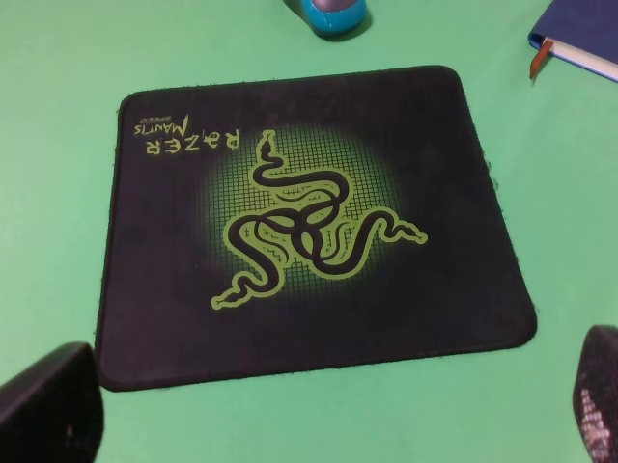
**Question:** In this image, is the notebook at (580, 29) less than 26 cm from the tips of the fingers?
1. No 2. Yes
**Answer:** 1.

